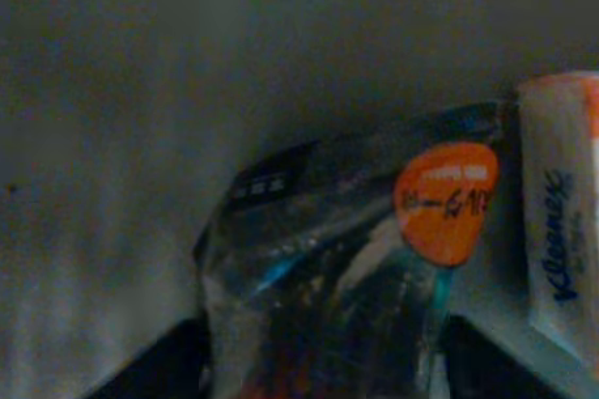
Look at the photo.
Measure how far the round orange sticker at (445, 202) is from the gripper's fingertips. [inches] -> approx 1.8 inches
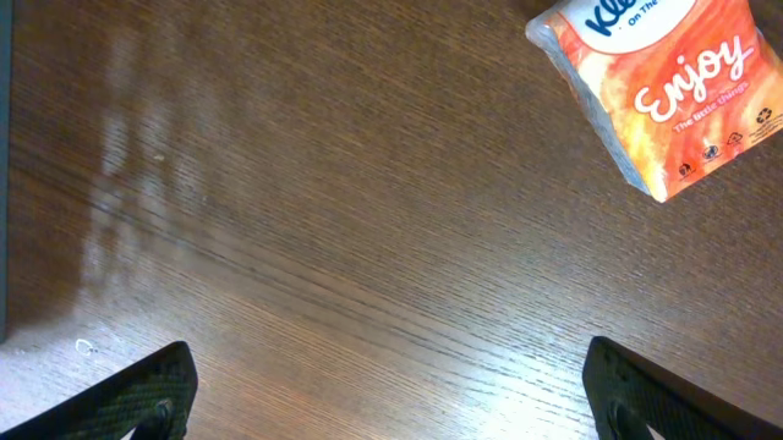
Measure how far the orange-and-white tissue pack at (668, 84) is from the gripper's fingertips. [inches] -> approx 4.5 inches
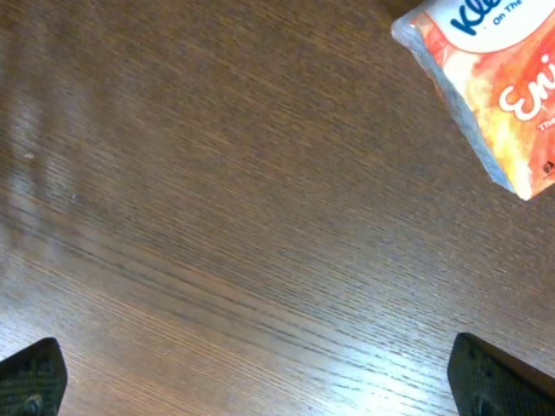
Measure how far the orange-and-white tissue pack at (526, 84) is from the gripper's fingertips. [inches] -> approx 4.4 inches
